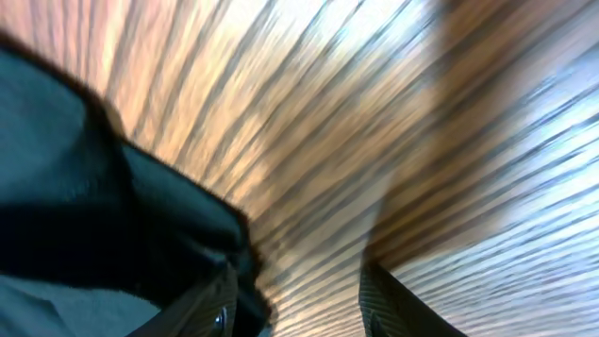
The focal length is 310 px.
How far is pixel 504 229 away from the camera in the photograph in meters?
0.07

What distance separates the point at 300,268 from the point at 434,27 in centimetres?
8.4

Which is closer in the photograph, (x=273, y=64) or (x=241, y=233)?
(x=273, y=64)

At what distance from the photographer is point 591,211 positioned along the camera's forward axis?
0.204ft

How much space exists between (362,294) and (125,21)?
0.10 meters

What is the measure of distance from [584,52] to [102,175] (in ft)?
0.42

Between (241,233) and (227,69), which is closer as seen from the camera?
(227,69)

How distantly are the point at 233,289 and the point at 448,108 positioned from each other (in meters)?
0.08

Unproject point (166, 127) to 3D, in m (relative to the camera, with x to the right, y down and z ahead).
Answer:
(-0.040, -0.012, 0.090)

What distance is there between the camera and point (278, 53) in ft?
0.22

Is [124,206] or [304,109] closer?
[304,109]

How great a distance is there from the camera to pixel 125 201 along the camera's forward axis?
11.0cm

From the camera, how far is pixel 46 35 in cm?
8.6

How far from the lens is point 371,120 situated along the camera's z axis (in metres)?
0.07

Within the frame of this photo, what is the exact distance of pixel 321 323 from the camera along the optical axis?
0.12 metres

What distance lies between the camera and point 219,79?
0.245 ft

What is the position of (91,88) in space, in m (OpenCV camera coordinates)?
(-0.064, -0.024, 0.092)

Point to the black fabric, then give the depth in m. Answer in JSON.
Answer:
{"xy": [112, 215], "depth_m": 0.112}
